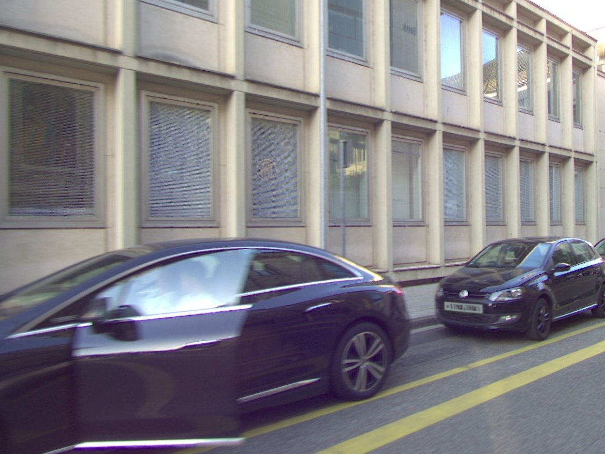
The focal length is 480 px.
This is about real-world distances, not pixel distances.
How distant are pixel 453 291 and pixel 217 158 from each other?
488 cm

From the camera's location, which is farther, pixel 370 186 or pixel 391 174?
pixel 391 174

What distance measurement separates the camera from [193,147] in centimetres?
895

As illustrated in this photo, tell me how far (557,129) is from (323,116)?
11.3 metres

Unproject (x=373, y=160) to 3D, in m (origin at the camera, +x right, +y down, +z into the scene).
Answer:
(1.71, -1.54, 11.43)

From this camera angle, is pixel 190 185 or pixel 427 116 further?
pixel 427 116

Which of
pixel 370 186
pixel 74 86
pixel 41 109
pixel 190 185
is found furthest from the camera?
pixel 370 186

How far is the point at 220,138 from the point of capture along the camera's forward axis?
363 inches

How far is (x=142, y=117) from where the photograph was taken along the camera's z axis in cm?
840

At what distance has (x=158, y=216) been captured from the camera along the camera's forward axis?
8.54 meters

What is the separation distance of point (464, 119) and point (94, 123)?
386 inches

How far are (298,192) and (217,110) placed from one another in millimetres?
2307

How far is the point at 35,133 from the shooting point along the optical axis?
12165mm

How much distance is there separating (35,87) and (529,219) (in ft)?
46.1

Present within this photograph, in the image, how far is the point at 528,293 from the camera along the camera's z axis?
20.6ft

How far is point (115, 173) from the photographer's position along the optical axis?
8078 millimetres

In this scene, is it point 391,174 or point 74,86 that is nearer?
point 74,86

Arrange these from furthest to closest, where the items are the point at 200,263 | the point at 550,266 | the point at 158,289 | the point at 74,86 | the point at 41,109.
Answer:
1. the point at 41,109
2. the point at 74,86
3. the point at 550,266
4. the point at 158,289
5. the point at 200,263

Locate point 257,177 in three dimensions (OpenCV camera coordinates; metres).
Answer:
(-0.88, -0.94, 9.67)

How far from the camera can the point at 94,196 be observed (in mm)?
7906

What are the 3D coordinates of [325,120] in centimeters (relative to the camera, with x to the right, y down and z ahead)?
(49, -216, 1006)

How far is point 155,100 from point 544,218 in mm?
13126

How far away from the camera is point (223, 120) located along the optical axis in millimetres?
9240
